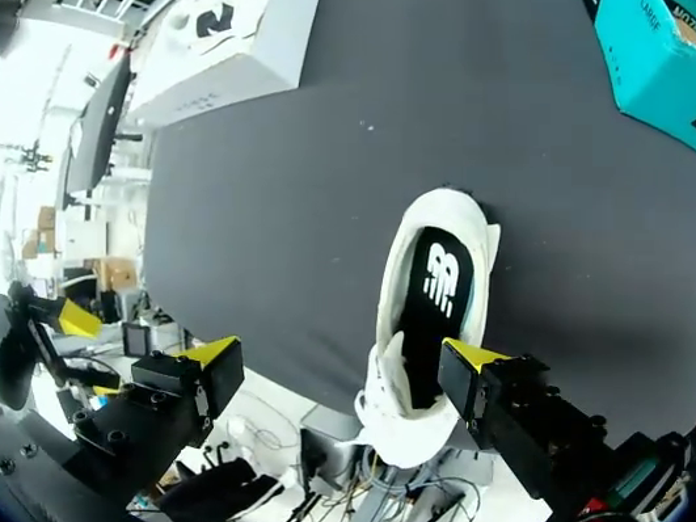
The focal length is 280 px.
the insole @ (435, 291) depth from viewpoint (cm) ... 21
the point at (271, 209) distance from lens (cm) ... 34
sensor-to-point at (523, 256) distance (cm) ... 23
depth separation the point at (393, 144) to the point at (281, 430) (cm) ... 112
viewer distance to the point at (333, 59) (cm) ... 29
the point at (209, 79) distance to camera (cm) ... 28
